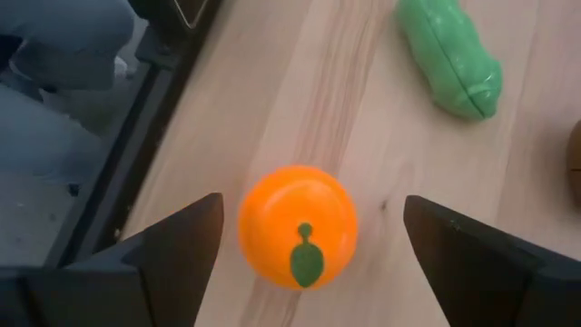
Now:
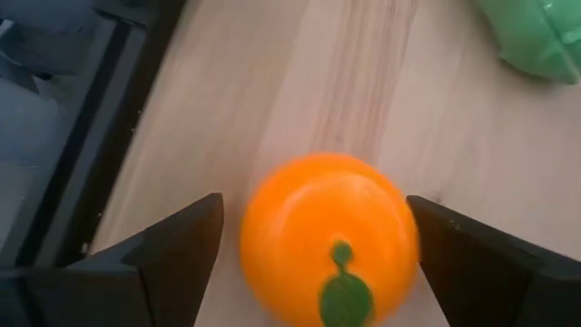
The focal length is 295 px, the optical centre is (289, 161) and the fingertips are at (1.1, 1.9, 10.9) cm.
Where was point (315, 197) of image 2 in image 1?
[289, 195]
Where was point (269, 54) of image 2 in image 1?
[262, 90]
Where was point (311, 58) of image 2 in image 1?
[294, 95]
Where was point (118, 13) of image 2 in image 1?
[152, 59]
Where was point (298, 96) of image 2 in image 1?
[283, 123]
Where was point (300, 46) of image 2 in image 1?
[285, 86]
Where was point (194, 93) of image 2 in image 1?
[205, 118]
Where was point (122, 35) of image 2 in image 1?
[154, 75]
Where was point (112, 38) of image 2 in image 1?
[146, 77]
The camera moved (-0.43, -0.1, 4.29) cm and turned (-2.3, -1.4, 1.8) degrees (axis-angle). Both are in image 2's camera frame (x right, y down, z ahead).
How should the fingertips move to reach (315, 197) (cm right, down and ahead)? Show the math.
Match in image 1: (289, 195)
Lens distortion: small
With the camera's turn undone = (289, 195) rotated by (2.3, 1.4, -1.8) degrees = (297, 183)
Shift in x = 297 - 315 = -18 px
Pixels from centre = 297 - 289 = 8 px
Depth = (focal length * move right - pixels from centre * move ahead) / shift = (295 * (-0.43) - 8 * 4.29) / (-18) = (-126.85 - 34.32) / (-18) = -161.17 / (-18) = 9.0 cm
Right of the camera = (x - centre x) * depth / focal length = (315 - 289) * 9.0 / 295 = 0.8 cm
Down from the camera = (y - centre y) * depth / focal length = (197 - 161) * 9.0 / 295 = 1.1 cm
Offset = (right, down, depth) - fingertips = (0.8, 1.1, 9.0) - (1.1, 1.9, 10.9) = (-0.3, -0.8, -1.9) cm
Between the fingers? maybe
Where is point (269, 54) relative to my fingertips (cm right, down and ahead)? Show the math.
Match in image 1: (262, 90)
Lens distortion: small
With the camera's turn undone = (262, 90) rotated by (2.3, 1.4, -1.8) degrees = (267, 78)
Shift in y = 78 - 54 = 24 px
Pixels from centre = 78 - 161 = -83 px
Depth = (focal length * move down - pixels from centre * move ahead) / shift = (295 * (-0.1) - (-83) * 4.29) / 24 = (-29.5 - (-356.07)) / 24 = 326.57 / 24 = 13.6 cm
Right of the camera = (x - centre x) * depth / focal length = (269 - 289) * 13.6 / 295 = -0.9 cm
Down from the camera = (y - centre y) * depth / focal length = (54 - 161) * 13.6 / 295 = -4.9 cm
Offset = (right, down, depth) - fingertips = (-0.9, -4.9, 13.6) - (1.1, 1.9, 10.9) = (-2.0, -6.8, 2.7) cm
Between the fingers? no
